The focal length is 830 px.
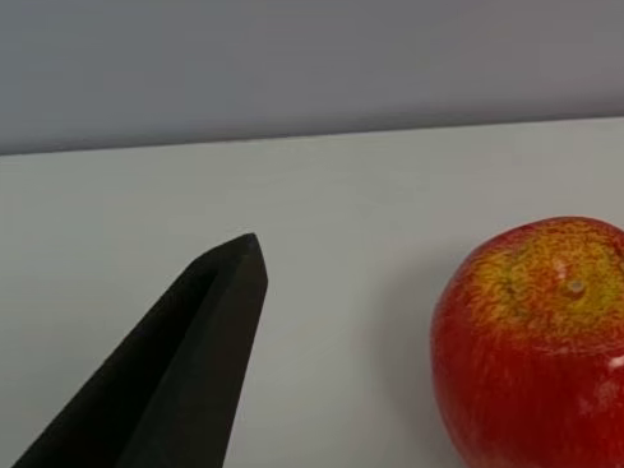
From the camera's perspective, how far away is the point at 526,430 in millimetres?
200

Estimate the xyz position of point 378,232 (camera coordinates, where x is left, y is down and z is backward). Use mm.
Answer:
(-25, 0, -310)

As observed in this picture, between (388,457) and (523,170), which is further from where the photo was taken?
(523,170)

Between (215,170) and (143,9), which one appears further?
(215,170)

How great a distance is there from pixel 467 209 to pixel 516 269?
0.323 ft

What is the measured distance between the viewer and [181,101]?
33.3 centimetres

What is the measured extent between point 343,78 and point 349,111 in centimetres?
1.8

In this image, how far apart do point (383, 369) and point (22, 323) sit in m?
0.125

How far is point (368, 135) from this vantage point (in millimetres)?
337

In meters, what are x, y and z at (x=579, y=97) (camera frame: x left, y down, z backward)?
(-0.107, -0.056, -0.321)

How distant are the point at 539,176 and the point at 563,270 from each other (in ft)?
0.371

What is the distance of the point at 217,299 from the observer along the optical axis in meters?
0.110

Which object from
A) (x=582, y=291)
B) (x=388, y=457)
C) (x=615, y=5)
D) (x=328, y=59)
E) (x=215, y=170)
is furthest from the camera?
(x=215, y=170)

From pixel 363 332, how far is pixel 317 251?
3.8 cm

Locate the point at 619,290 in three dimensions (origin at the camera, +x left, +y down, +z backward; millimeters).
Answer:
(-78, 14, -201)

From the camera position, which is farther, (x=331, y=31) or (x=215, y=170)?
(x=215, y=170)

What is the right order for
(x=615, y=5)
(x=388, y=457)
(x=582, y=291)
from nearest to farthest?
(x=582, y=291) < (x=388, y=457) < (x=615, y=5)

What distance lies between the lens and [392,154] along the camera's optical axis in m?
0.329

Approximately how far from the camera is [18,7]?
0.300 metres

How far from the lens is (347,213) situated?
1.038 ft

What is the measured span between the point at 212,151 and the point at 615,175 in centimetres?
15.8

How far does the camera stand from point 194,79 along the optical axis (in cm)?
32.3

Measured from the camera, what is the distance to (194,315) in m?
0.109
